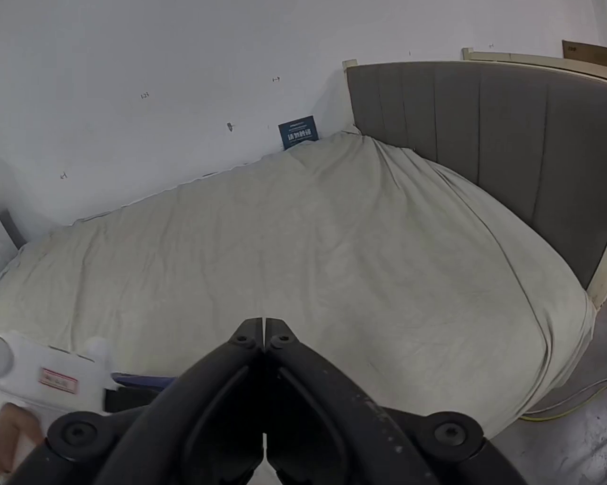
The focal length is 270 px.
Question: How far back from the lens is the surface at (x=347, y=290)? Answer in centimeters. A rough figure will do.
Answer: 45 centimeters

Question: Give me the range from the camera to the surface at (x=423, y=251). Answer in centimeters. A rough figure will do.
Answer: 47 centimeters

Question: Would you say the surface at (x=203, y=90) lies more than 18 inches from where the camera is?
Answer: yes

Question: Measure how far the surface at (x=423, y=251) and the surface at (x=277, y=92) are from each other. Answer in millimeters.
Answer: 990 millimeters

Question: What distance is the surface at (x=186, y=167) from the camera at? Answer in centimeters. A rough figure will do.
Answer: 117 centimeters

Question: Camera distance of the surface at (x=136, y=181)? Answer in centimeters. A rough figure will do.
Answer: 114 centimeters

